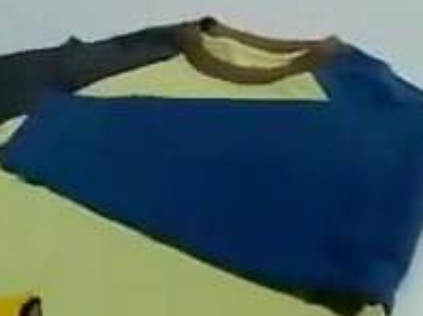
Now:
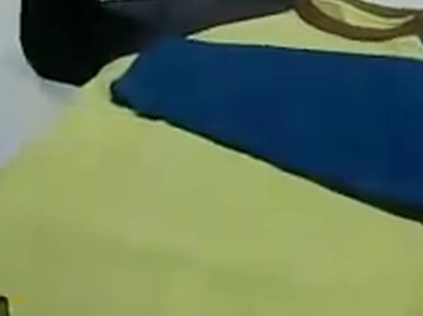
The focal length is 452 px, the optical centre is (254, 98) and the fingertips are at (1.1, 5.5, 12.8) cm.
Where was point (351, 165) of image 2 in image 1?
[224, 232]
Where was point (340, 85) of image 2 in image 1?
[222, 138]
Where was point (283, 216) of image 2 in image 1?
[152, 292]
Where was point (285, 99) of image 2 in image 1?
[162, 158]
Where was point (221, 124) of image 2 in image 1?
[97, 190]
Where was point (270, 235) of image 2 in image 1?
[138, 314]
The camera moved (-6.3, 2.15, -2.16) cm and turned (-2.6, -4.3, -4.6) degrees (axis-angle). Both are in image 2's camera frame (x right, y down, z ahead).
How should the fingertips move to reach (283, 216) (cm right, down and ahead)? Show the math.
In image 1: (152, 292)
Lens distortion: too large to triangulate
Depth by eye ≈ 25.0 cm
Right of the camera ≈ 1.6 cm
Down from the camera ≈ 6.7 cm
From the fingertips = (right, down, depth) − fingertips = (1.6, 6.7, 25.0) − (1.1, 5.5, 12.8) = (0.5, 1.2, 12.2) cm
Between the fingers? no
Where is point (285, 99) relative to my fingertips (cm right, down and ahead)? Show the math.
In image 1: (162, 158)
Lens distortion: small
Without the rotation = (162, 158) rotated by (2.6, 4.3, 4.6) degrees = (194, 131)
Shift in x = 194 − 285 = -91 px
Pixels from centre = 194 − 254 = -60 px
Depth = (focal length × move right − pixels from centre × move ahead) / shift = (452 × (-6.3) − (-60) × (-2.16)) / (-91) = (-2847.6 − 129.6) / (-91) = -2977.2 / (-91) = 32.7 cm
Right of the camera = (x − centre x) × depth / focal length = (285 − 254) × 32.7 / 452 = 2.2 cm
Down from the camera = (y − centre y) × depth / focal length = (99 − 98) × 32.7 / 452 = 0.1 cm
From the fingertips = (right, down, depth) − fingertips = (2.2, 0.1, 32.7) − (1.1, 5.5, 12.8) = (1.1, -5.4, 19.9) cm
Between the fingers? no
